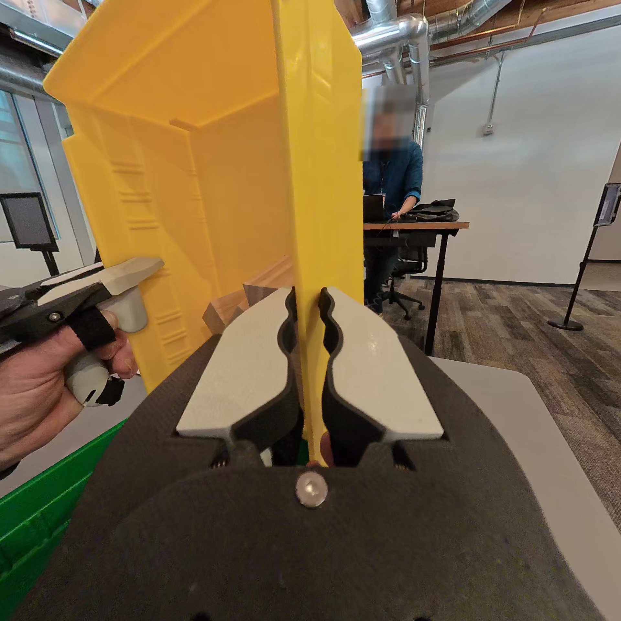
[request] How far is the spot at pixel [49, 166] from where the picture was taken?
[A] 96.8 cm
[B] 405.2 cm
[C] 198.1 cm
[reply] B
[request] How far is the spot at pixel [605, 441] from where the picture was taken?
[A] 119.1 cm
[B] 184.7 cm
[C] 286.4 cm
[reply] A
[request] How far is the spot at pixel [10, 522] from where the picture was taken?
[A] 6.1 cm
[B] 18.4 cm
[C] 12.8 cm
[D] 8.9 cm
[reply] B
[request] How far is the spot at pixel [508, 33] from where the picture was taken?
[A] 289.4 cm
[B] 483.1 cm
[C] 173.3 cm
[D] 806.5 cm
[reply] A
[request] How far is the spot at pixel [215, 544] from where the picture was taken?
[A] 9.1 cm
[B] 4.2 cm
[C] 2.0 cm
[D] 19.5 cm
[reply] B
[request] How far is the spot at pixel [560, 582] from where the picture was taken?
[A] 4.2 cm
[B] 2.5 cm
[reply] A
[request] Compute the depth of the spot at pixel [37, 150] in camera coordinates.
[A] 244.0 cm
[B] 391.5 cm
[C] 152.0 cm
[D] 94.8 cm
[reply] B
